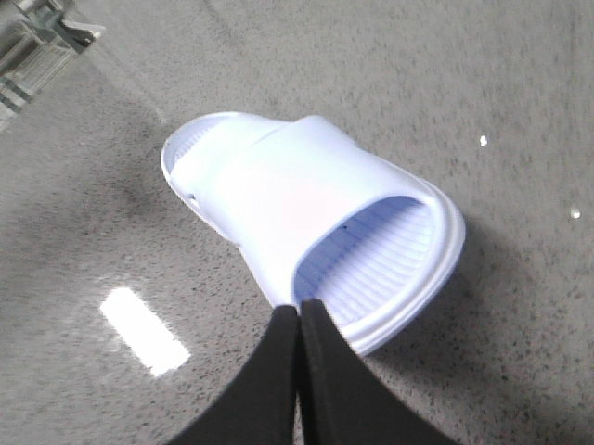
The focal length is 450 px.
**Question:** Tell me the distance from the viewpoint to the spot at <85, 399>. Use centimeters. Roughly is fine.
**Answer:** 33

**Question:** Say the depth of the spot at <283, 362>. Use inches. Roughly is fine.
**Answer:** 3

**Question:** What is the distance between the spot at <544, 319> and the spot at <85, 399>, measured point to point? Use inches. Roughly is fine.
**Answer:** 12

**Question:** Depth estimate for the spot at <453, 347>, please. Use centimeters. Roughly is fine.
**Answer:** 23

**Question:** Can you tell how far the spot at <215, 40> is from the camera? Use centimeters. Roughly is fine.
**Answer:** 57

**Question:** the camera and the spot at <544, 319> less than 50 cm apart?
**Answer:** yes

